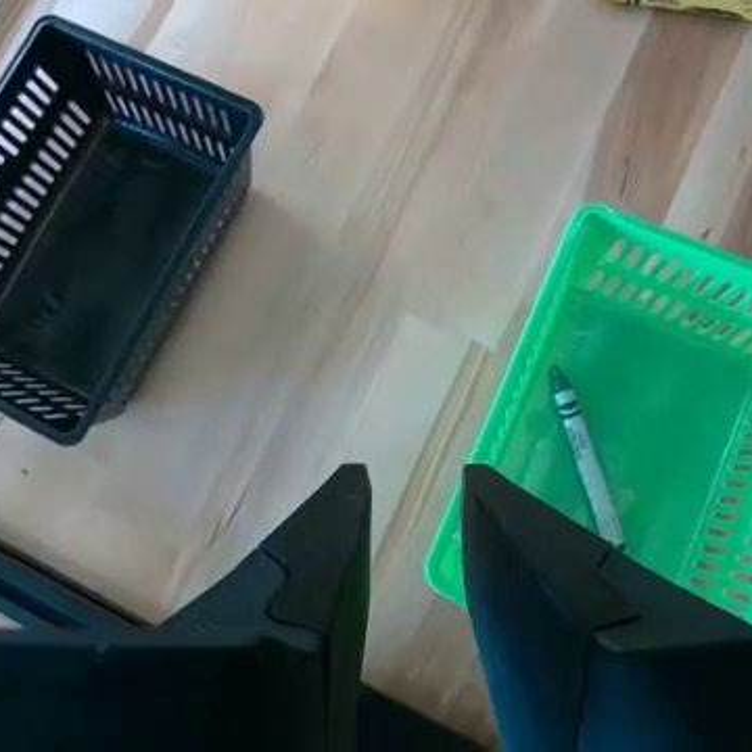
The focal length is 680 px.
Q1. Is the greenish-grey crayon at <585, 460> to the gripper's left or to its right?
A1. Right

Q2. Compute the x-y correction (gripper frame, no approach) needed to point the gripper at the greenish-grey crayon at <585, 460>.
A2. Right 3.3 inches and down 2.8 inches

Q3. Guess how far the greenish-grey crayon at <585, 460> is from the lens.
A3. Roughly 11.1 inches

